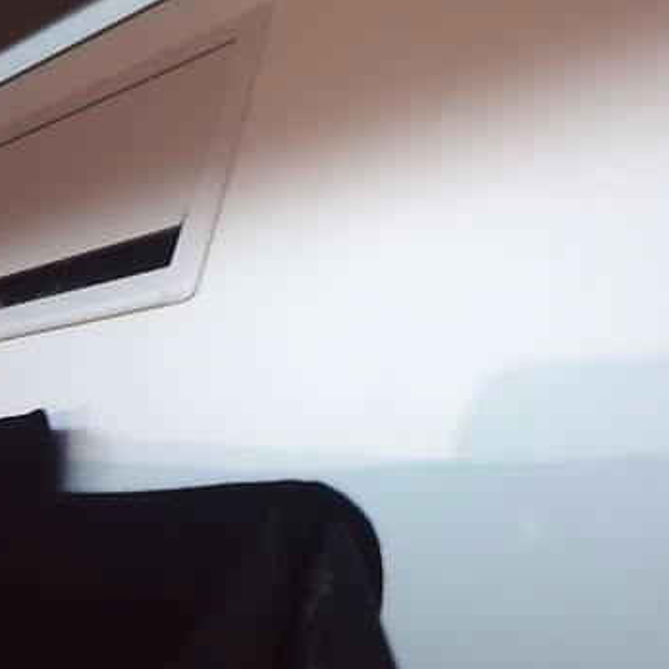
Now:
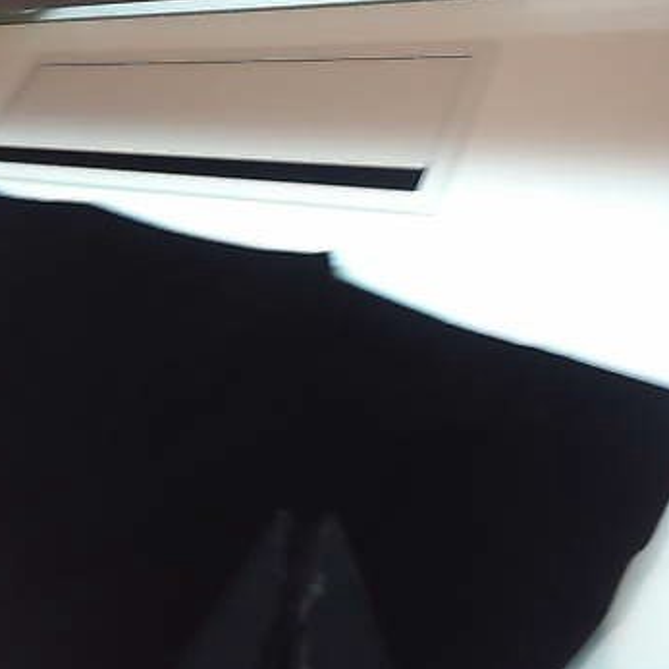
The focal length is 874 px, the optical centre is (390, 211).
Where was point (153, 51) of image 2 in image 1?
out of view
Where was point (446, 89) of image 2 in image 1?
[209, 98]
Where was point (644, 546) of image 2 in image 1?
out of view
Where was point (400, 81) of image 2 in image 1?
[157, 109]
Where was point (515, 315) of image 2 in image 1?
[310, 438]
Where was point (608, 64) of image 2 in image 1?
out of view
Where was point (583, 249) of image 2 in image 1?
[400, 288]
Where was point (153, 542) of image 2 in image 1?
out of view
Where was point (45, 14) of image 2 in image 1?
out of view
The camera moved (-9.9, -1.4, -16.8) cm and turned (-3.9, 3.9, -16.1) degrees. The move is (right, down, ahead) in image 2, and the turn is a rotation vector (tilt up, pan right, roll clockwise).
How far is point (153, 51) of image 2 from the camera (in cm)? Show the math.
Match in image 1: out of view, so can't triangulate
Estimated depth ≈ 61.8 cm
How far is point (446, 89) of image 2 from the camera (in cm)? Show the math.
Match in image 1: (209, 98)
Lens distortion: small
Without the rotation = (209, 98) rotated by (3.9, -3.9, 16.1) degrees = (192, -20)
Shift in x = 192 - 446 = -254 px
Pixels from centre = 192 - 390 = -198 px
Depth = (focal length * move right - pixels from centre * move ahead) / shift = (874 * (-9.9) - (-198) * (-16.8)) / (-254) = (-8652.6 - 3326.4) / (-254) = -11979 / (-254) = 47.2 cm
